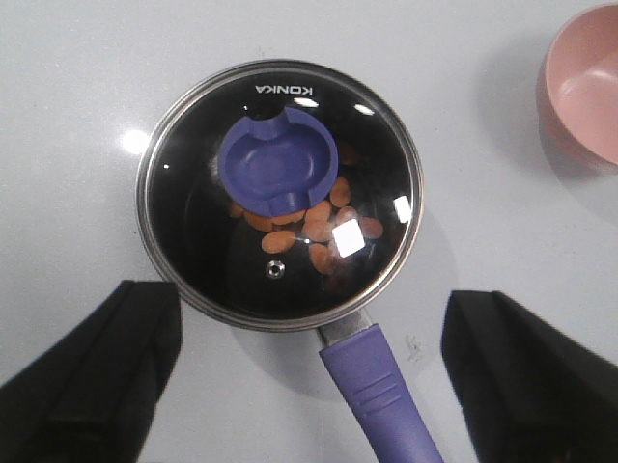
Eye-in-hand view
range the spot at 260,256 to the spot at 227,399 (mm) ... 116
estimated depth of the spot at 533,70 (mm) ... 407
the spot at 483,210 distance from viewpoint (mm) ... 375
the spot at 129,29 camera depth (mm) ... 407
the spot at 400,267 z-depth (mm) ... 274
the spot at 260,256 depth (from camera) (mm) ... 298
